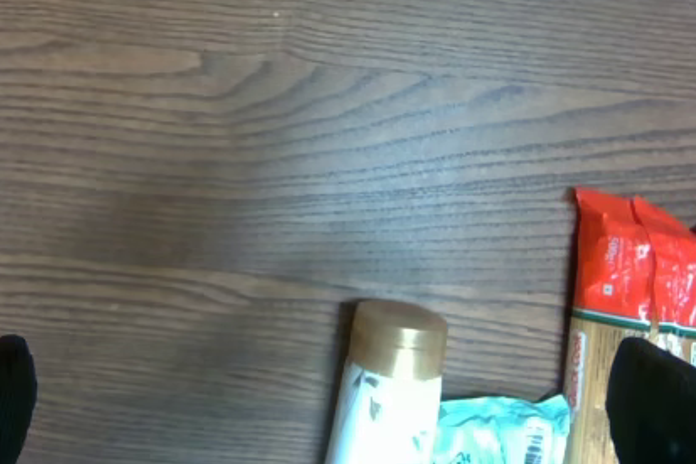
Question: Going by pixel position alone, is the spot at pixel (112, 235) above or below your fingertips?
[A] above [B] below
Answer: [A] above

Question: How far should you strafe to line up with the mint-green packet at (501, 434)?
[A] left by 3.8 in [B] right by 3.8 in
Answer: [B] right by 3.8 in

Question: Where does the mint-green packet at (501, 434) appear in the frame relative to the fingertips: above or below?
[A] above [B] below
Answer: [B] below

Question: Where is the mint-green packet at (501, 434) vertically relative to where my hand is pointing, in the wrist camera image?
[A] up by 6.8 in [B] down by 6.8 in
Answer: [B] down by 6.8 in

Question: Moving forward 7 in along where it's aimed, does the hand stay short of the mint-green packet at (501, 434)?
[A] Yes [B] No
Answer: [B] No

